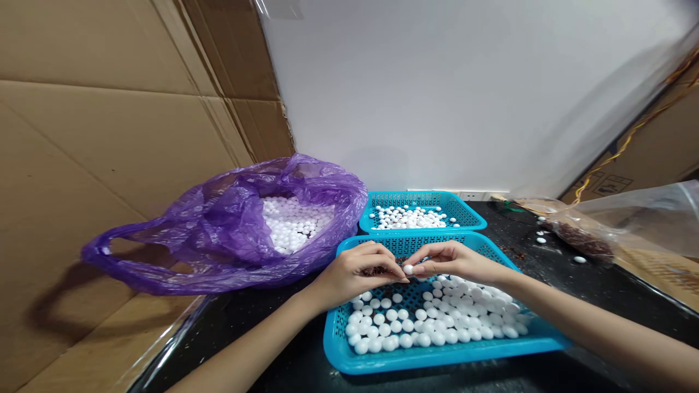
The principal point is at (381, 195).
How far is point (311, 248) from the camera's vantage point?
0.924ft

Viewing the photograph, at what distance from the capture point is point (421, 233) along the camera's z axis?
0.36m

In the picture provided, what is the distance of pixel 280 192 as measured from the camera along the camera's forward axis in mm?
455

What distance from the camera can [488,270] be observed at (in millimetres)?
218

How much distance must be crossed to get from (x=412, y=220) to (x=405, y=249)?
0.12 metres

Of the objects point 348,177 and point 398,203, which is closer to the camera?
point 348,177

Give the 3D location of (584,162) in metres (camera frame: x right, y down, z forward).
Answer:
(0.598, -0.129, 0.515)

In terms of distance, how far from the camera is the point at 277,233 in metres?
0.38

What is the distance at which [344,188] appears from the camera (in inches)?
14.89

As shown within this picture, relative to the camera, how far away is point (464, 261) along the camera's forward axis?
229mm

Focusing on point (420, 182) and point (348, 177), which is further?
point (420, 182)

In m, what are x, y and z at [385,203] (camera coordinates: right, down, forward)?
(0.010, 0.032, 0.524)

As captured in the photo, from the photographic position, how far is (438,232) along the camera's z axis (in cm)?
35.9

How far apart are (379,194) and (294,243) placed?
273 millimetres

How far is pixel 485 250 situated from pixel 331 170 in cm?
42.4

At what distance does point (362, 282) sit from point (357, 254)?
0.134ft

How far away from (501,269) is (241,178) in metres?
0.50

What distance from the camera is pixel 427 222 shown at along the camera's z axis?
41.8 centimetres

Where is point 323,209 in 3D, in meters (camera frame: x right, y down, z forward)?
(-0.153, 0.052, 0.462)

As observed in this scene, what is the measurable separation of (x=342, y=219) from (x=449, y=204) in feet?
1.10
